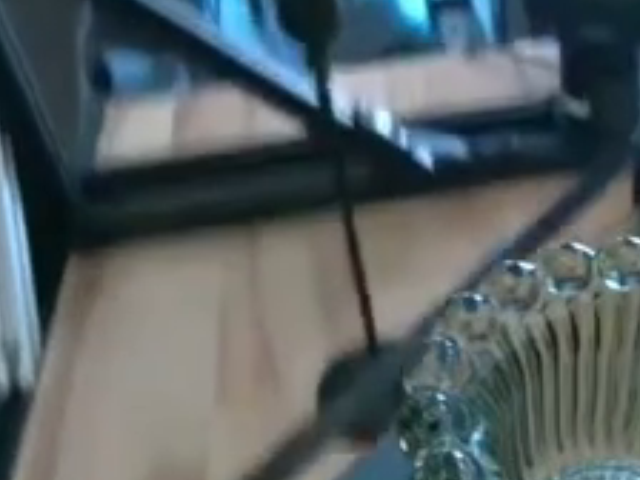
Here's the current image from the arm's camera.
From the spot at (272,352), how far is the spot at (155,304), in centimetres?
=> Approximately 9.1 cm.
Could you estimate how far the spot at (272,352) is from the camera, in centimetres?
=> Approximately 53.4 cm.
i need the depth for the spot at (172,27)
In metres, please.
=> Approximately 0.550 m.
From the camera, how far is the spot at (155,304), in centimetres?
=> Approximately 58.8 cm.
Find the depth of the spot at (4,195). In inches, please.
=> Approximately 22.5 in.
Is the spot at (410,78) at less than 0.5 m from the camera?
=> No.
